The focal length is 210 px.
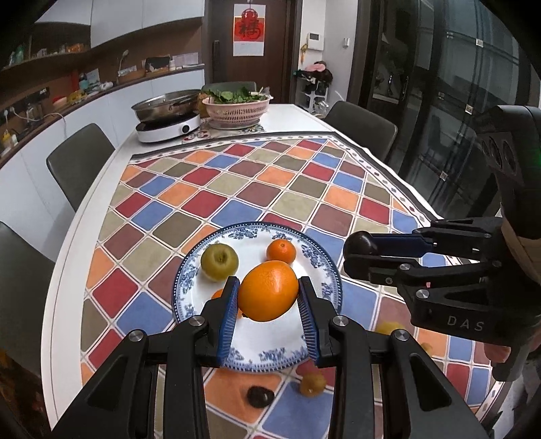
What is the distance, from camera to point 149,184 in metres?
0.42

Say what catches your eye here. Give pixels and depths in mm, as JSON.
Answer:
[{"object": "small yellow fruit", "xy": [312, 384], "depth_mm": 160}, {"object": "blue-and-white plate", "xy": [325, 267], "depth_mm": 273}, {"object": "small dark fruit", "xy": [259, 395], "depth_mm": 153}, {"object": "checked tablecloth", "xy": [237, 189], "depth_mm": 409}]

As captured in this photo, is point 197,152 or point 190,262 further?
point 197,152

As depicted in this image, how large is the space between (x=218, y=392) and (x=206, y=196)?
33.5cm

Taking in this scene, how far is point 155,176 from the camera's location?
0.45 meters

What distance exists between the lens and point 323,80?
5.206ft

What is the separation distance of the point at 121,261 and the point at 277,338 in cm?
26.5

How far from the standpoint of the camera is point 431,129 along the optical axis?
0.94 meters

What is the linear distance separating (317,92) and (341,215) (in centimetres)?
192.4

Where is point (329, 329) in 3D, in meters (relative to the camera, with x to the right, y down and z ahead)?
(0.025, 0.040, 0.074)

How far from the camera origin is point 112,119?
1206mm

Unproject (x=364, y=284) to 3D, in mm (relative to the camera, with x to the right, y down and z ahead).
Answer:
(138, 79, 268)

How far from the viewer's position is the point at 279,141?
1.949 ft

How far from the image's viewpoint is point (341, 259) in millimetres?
297

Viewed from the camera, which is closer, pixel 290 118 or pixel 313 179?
pixel 313 179

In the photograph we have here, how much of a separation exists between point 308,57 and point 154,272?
2.38 m

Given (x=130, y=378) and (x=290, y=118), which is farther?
(x=290, y=118)

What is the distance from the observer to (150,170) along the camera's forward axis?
1.539ft
